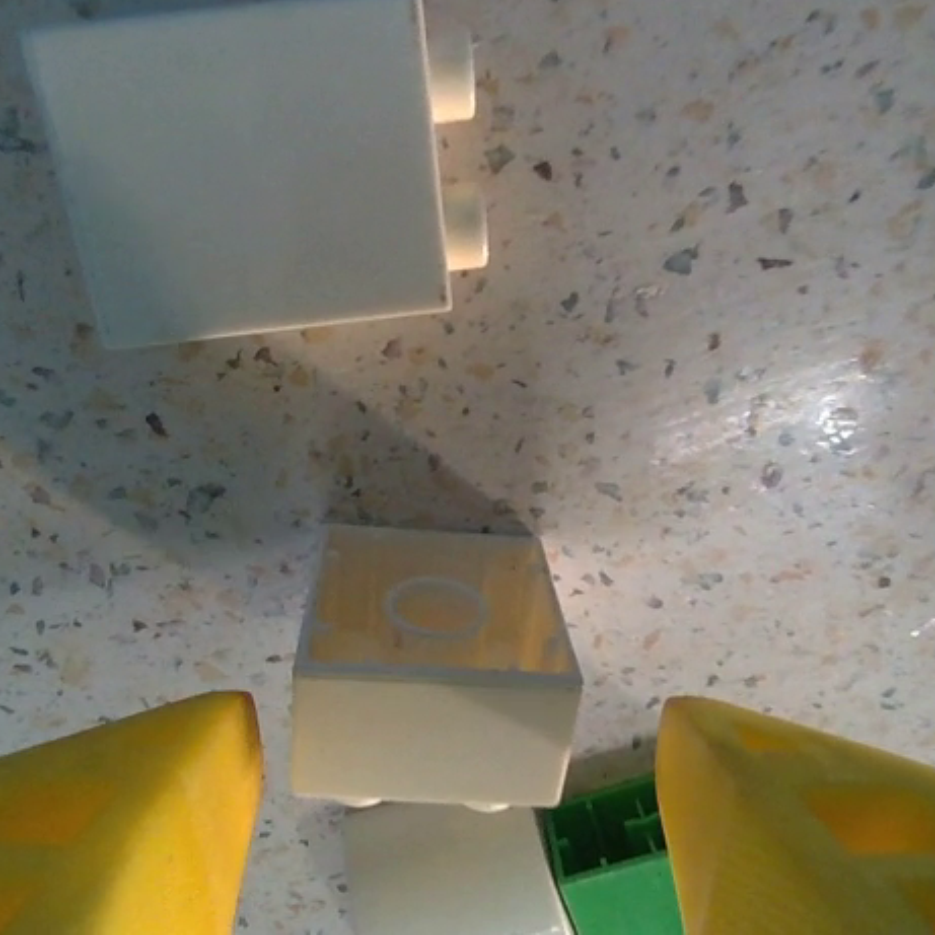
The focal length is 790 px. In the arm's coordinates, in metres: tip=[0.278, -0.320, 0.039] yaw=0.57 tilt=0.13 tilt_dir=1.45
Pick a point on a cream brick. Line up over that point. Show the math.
Cream brick: at (437, 692)
Where the gripper would land: (456, 737)
Gap right in the image: about -0.003 m
Gap up in the image: about 0.010 m
Image right, in the arm's axes = (cos(yaw), sin(yaw)) = (cos(0.57), sin(0.57)) = (0.842, 0.540)
Image up, in the arm's axes = (-sin(yaw), cos(yaw)) = (-0.540, 0.842)
Move = gap right * image right + gap up * image up = -0.003 * (0.842, 0.540) + 0.010 * (-0.540, 0.842) = (-0.008, 0.007) m
Target = tip + move = (0.278, -0.320) + (-0.008, 0.007) = (0.270, -0.313) m
Distance to move = sqrt((-0.008)^2 + 0.007^2) = 0.011 m
Lined up before the move (within 0.02 m)? 0.011 < 0.02, so yes
